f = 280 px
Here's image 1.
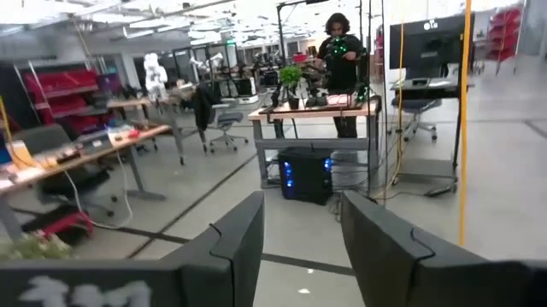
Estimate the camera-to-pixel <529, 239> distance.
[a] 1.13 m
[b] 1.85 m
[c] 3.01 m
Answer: b
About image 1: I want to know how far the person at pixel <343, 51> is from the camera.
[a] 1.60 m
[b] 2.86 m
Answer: b
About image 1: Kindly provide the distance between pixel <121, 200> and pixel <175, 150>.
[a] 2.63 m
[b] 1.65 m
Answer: b
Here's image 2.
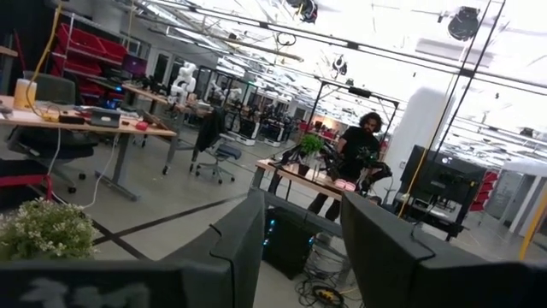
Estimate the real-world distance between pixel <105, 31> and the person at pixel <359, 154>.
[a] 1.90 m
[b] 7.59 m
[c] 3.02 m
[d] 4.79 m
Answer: d
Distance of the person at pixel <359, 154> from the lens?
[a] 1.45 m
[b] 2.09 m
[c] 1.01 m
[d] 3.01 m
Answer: d
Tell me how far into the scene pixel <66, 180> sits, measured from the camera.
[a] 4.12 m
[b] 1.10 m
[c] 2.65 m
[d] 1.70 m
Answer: c
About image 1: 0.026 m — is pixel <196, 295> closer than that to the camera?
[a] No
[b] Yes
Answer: a
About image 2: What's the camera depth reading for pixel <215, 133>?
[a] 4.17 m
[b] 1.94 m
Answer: a
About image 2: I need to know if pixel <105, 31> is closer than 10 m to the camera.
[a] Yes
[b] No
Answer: a
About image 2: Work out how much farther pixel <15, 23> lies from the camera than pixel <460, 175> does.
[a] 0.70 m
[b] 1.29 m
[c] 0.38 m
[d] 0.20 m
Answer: b
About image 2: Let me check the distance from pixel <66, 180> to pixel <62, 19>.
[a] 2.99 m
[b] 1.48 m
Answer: a
